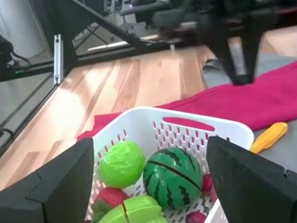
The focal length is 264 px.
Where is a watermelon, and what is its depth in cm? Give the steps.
Pixel: (172, 177)
Edges: (172, 147), (172, 209)
Size in pixels = 209 - 147 = 62 px
Real size ~ 6.0 cm
Distance = focal length * real size / size in pixels = 264 * 6.0 / 62 = 25.5 cm
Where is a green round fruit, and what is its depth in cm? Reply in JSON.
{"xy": [121, 162], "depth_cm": 26.5}
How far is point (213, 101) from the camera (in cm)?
43.3
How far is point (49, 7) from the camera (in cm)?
72.1
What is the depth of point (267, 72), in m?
0.467
